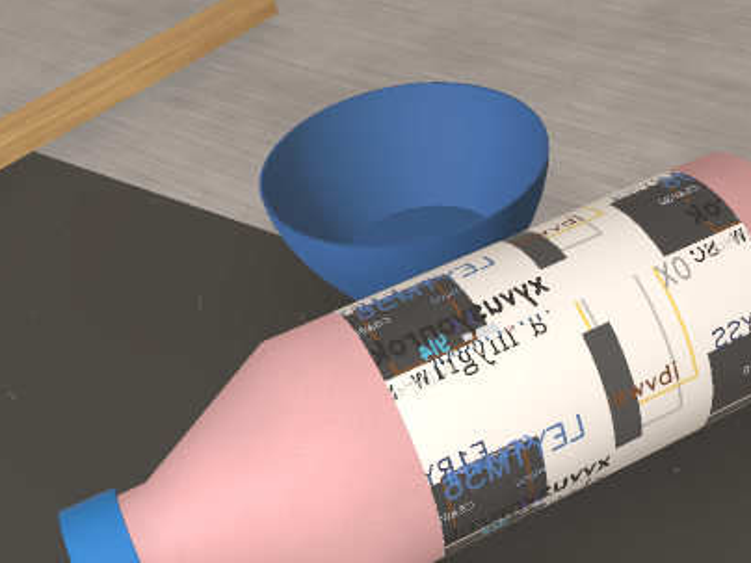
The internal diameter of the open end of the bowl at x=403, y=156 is 9.0cm.
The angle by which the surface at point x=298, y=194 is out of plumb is 22°.
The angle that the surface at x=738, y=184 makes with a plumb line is 84°.
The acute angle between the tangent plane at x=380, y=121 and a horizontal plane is 74°.
